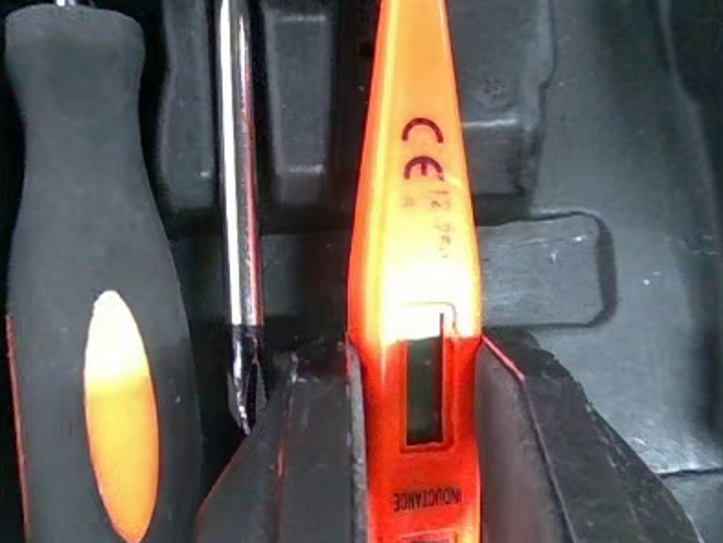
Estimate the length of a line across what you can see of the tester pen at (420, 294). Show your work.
Actual span ≈ 1.7 cm
Edge pixels: (348, 297), (480, 292)
Span in the image = √((480 - 348)² + (297 - 292)²) = 132 px
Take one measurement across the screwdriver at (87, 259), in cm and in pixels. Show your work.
Actual span ≈ 2.0 cm
Edge pixels: (11, 267), (169, 252)
Span in the image = √((169 - 11)² + (267 - 252)²) = 159 px
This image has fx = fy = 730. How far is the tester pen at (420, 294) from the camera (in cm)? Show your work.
Depth = focal length · actual span / span in the image = 730 · 1.7 / 132 = 9.4 cm
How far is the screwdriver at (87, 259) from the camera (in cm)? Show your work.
Depth = focal length · actual span / span in the image = 730 · 2.0 / 159 = 9.2 cm
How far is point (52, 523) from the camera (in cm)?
8.8
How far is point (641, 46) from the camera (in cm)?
12.5
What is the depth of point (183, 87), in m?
0.102
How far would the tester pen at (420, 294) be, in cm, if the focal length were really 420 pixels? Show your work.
Depth = focal length · actual span / span in the image = 420 · 1.7 / 132 = 5.4 cm
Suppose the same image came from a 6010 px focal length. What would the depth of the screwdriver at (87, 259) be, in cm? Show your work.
Depth = focal length · actual span / span in the image = 6010 · 2.0 / 159 = 75.6 cm
